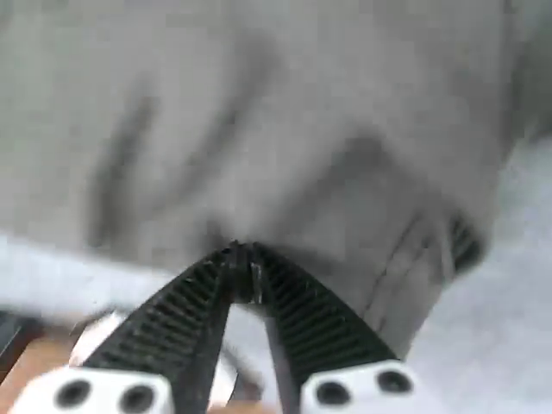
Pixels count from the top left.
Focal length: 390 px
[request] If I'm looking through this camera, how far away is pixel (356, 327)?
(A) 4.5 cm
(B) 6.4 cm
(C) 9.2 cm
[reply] (C)
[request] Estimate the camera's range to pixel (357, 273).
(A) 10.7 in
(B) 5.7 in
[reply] (B)
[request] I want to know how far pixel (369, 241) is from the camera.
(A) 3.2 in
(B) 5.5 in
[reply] (B)
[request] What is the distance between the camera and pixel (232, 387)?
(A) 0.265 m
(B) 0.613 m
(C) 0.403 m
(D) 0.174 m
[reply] (A)
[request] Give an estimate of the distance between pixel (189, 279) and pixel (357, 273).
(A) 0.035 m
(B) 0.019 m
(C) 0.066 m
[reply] (C)
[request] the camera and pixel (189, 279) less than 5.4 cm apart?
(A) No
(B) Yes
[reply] (A)
